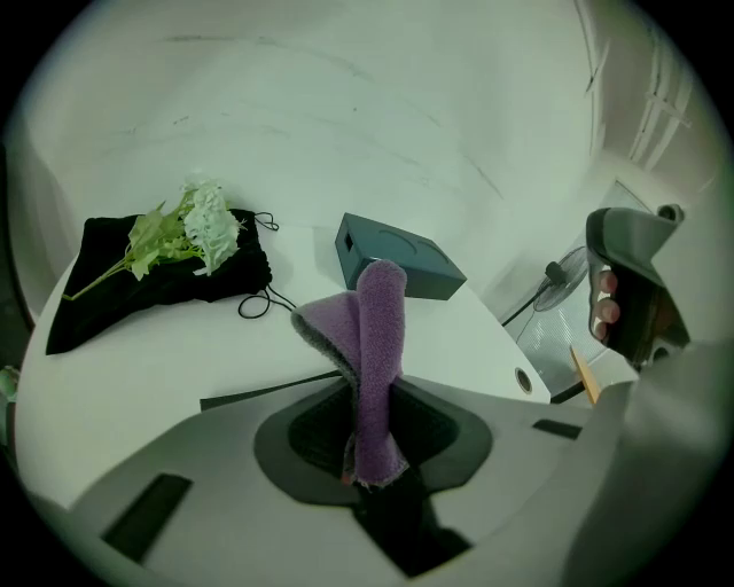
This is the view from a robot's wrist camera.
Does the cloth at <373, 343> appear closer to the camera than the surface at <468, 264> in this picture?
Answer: Yes.
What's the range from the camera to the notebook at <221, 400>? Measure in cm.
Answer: 10.0 cm.
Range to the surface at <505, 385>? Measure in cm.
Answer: 25.4 cm.
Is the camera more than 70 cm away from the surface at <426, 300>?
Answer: No.
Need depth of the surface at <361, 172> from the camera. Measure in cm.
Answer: 31.7 cm.
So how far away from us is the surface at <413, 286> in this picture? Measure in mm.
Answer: 303 mm.
